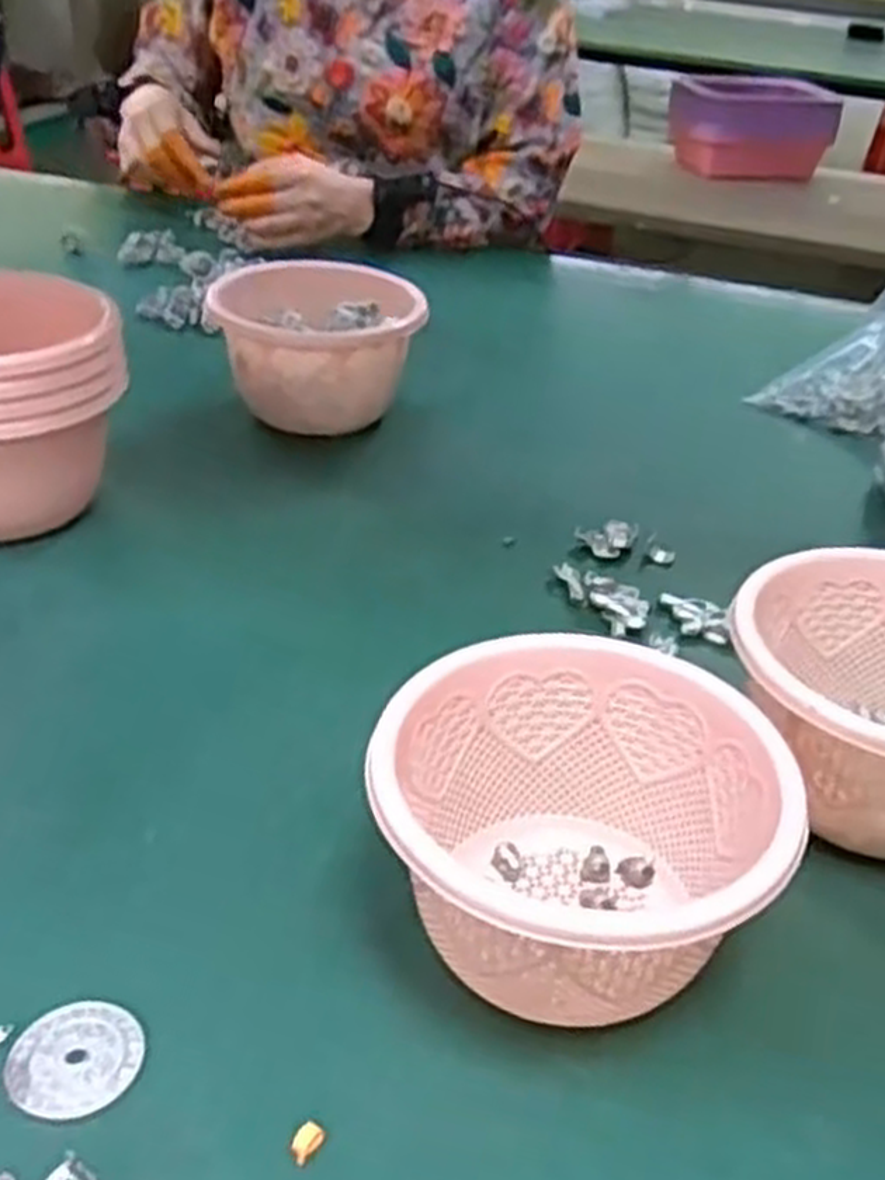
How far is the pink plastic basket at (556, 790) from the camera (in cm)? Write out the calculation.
Endpoints: (370, 814), (809, 817)
Real size ≈ 16.6 cm
Size in pixels = √((809 - 370)² + (817 - 814)²) = 439 px
Focal length ≈ 1100 px
Depth = focal length × real size / size in pixels = 1100 × 16.6 / 439 = 41.6 cm
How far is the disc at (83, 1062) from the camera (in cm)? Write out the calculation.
Endpoints: (4, 1061), (144, 1061)
Real size ≈ 4.8 cm
Size in pixels = 144 - 4 = 140 px
Depth = focal length × real size / size in pixels = 1100 × 4.8 / 140 = 37.7 cm
